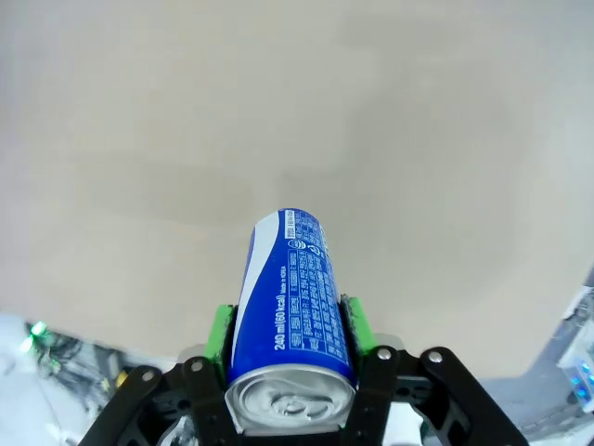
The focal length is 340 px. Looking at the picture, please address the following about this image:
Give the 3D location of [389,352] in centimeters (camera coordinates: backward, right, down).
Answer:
(-10.9, 3.2, 4.3)

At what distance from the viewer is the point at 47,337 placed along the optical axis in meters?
0.549

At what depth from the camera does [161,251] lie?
1.034ft

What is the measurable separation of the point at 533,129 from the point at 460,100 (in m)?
0.080

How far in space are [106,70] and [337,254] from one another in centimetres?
26.5

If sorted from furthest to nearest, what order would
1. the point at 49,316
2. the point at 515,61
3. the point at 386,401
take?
the point at 49,316 → the point at 515,61 → the point at 386,401

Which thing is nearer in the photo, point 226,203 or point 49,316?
point 226,203

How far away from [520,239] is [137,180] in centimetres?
37.6

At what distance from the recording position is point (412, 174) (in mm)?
264

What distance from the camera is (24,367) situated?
1.662 feet

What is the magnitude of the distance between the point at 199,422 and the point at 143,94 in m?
0.248

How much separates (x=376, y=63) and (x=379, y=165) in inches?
3.22

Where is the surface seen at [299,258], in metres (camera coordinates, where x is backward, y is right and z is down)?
(-0.163, 0.001, 0.014)

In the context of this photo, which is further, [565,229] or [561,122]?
[565,229]

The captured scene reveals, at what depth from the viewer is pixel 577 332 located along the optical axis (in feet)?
4.946

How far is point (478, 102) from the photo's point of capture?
229 mm

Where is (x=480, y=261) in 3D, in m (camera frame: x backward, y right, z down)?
(-0.303, 0.185, 0.033)

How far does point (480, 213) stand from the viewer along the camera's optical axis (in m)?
0.277

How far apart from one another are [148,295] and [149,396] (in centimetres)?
27.7

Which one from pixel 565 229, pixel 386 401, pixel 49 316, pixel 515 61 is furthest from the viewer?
pixel 49 316

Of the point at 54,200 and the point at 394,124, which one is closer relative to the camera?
the point at 394,124

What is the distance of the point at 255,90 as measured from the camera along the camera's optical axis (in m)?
0.237

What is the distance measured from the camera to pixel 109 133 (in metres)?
0.256
